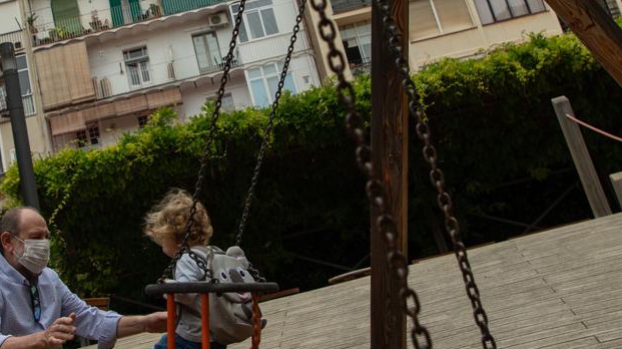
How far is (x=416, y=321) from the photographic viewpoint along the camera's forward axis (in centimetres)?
185

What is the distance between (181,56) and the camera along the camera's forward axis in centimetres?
3037

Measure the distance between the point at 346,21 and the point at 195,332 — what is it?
88.8 feet

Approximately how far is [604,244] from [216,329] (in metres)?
7.16

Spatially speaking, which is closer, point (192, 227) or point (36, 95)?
point (192, 227)

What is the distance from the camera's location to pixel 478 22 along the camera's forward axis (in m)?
29.1

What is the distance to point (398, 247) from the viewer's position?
2034mm

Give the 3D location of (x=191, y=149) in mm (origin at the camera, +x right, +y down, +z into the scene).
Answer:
(-2715, -556, 15500)

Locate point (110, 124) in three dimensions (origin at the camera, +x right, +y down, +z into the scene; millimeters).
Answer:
(-8668, -2140, 29158)

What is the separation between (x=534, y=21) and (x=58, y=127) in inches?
792

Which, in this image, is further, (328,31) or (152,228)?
(152,228)

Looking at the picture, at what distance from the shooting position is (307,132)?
16027 millimetres

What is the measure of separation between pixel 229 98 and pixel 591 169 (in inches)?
805

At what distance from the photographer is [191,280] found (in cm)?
390

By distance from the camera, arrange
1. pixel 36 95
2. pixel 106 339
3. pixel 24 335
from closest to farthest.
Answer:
pixel 24 335
pixel 106 339
pixel 36 95

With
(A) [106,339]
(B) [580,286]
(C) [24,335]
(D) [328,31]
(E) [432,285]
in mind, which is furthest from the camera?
(E) [432,285]

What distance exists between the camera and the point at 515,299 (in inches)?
313

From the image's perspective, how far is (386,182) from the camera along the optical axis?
335 centimetres

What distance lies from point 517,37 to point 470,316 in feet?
76.9

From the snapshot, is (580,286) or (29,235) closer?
(29,235)

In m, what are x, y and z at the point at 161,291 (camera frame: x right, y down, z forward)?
(-0.69, 0.53, 3.13)

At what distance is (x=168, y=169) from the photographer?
15.5m

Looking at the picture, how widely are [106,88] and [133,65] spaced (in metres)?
1.68
